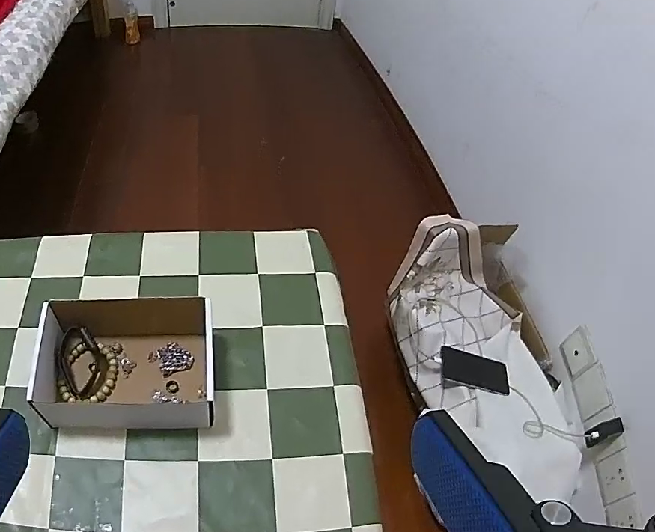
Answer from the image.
Point (406, 33) and point (299, 61): which is further from the camera?
=> point (299, 61)
Point (466, 355) nearer to the lens than point (389, 102)?
=> yes
From this vantage point, how far off is point (510, 459) in centimeters? Just the number.
=> 67.5
Tell me the distance from the viewpoint to point (19, 61). Use centimeters. Just the number.
=> 88.4
please estimate depth for point (120, 500)
Use centimeters. Just the number.
=> 37.6
